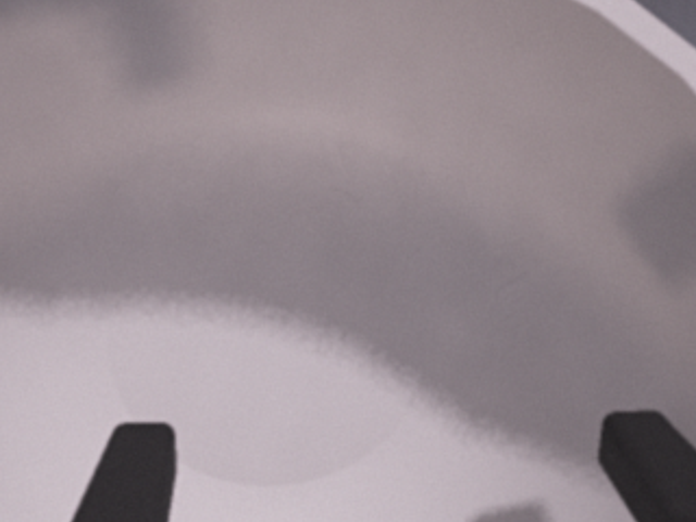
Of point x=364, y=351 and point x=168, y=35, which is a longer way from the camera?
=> Point x=364, y=351.
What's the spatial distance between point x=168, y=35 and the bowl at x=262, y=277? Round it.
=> About 5cm.
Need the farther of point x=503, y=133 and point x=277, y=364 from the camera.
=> Point x=277, y=364.
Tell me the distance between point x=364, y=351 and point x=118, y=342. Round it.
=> About 4cm.
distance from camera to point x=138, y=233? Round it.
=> About 16cm.
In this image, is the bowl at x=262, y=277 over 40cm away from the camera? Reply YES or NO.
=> NO.
